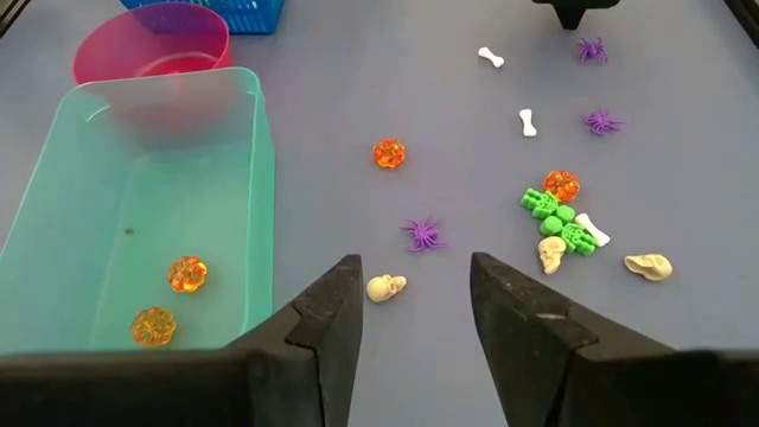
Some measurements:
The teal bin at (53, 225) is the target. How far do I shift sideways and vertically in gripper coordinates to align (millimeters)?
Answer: left by 199 mm, down by 30 mm
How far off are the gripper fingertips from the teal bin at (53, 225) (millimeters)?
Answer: 229 mm
